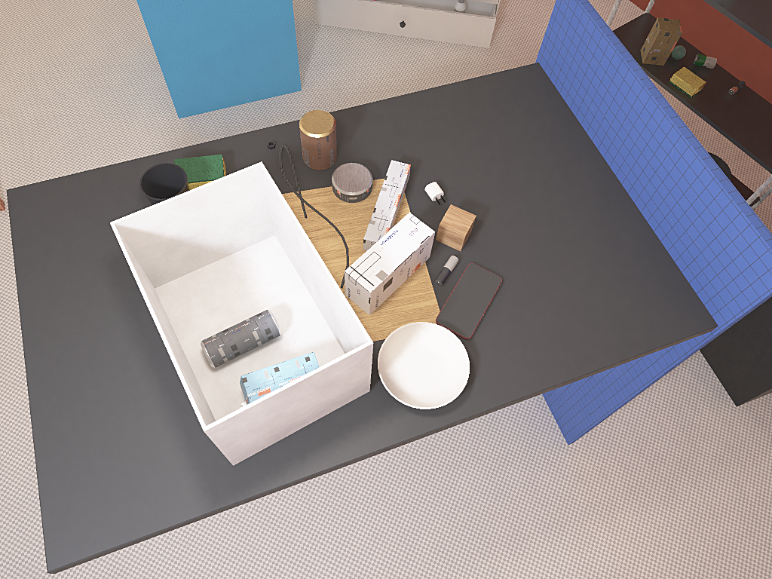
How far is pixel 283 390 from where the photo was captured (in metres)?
0.826

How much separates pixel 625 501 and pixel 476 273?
1.170 metres

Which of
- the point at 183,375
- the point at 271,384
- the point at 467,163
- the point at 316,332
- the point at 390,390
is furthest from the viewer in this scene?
the point at 467,163

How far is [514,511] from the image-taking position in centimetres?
186.7

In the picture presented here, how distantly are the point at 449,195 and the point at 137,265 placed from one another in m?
0.637

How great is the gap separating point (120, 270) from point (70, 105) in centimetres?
180.4

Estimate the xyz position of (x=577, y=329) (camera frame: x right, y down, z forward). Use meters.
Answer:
(0.364, 0.077, 1.137)

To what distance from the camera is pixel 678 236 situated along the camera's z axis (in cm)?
118.9

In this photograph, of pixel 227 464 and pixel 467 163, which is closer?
pixel 227 464

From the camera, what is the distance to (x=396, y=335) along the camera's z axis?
1085 mm

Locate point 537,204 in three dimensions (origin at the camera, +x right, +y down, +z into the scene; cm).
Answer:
(32.4, -18.1, 127.1)

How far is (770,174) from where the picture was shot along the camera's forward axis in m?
2.568

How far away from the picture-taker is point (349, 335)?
3.183 ft

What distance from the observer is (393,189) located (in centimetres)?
121.8

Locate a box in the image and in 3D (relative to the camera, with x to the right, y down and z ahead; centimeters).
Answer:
(388, 263), at (0.5, -4.7, 107.4)

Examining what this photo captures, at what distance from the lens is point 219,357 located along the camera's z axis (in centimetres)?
102.6

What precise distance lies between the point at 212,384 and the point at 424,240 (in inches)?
18.08

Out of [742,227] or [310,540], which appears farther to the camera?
[310,540]
